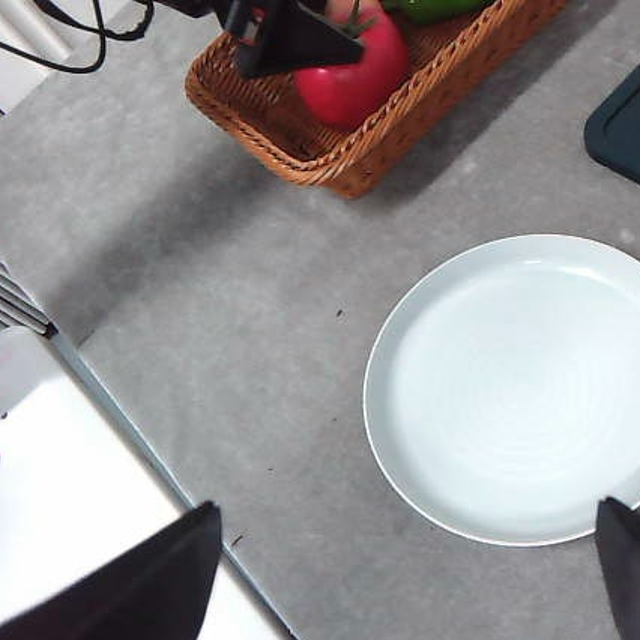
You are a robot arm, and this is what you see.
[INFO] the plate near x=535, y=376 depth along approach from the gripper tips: 25.3 centimeters
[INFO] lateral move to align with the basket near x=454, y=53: 2.9 centimeters to the right
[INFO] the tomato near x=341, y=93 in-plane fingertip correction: 4.7 centimeters to the left and 7.3 centimeters up
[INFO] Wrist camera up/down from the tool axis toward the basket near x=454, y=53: up
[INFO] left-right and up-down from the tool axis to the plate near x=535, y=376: 7.2 centimeters to the right and 7.7 centimeters down
